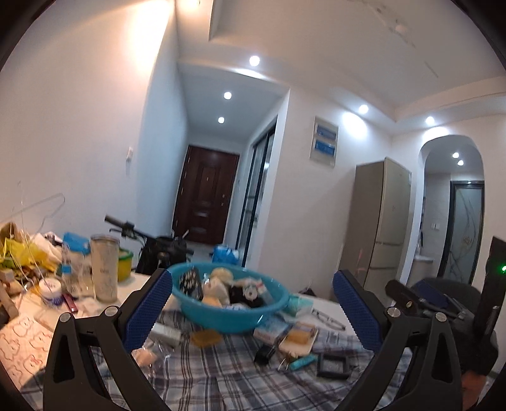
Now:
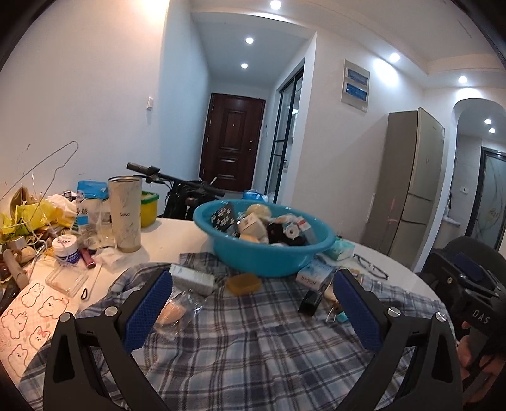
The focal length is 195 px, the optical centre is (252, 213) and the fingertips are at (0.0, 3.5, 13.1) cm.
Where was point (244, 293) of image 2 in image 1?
[207, 346]
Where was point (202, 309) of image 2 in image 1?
[171, 357]
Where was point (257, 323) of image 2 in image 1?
[217, 370]
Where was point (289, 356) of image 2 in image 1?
[244, 396]
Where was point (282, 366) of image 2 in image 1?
[238, 403]
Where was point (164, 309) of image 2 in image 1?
[139, 355]
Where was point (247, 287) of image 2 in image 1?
[209, 341]
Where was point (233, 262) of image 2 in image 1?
[198, 320]
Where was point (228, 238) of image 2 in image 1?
[192, 300]
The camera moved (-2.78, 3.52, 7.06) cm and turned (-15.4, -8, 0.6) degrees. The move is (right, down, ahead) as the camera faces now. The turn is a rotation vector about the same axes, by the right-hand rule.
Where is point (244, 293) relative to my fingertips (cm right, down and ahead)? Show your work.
Same point in image 1: (207, 346)
Lens distortion: too large to triangulate
Estimated depth ≈ 33.5 cm
Right of the camera ≈ -1.5 cm
Down from the camera ≈ 14.6 cm
Offset = (right, down, depth) − fingertips = (-1.5, 14.6, 33.5) − (0.0, 3.5, 13.1) = (-1.5, 11.1, 20.4) cm
Between the fingers? no
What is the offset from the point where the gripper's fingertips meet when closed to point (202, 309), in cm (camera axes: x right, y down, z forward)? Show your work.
Same point in image 1: (171, 357)
Lens distortion: too large to triangulate
Estimated depth ≈ 27.6 cm
Right of the camera ≈ -7.9 cm
Down from the camera ≈ 15.3 cm
Offset = (right, down, depth) − fingertips = (-7.9, 15.3, 27.6) − (0.0, 3.5, 13.1) = (-7.9, 11.8, 14.5) cm
Between the fingers? no
